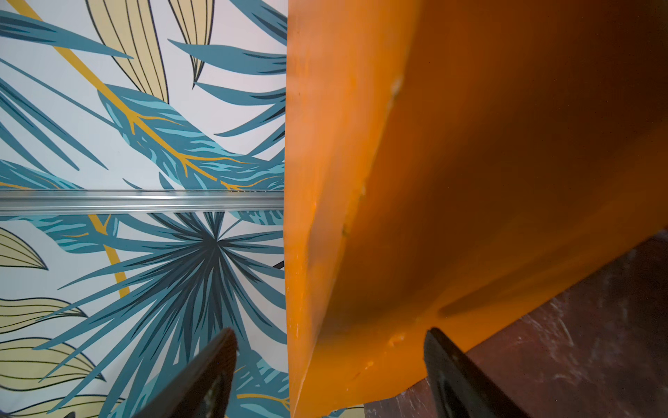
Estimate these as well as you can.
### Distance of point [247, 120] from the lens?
0.354 m

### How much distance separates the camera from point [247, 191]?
0.523 m

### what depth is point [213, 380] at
0.079 m

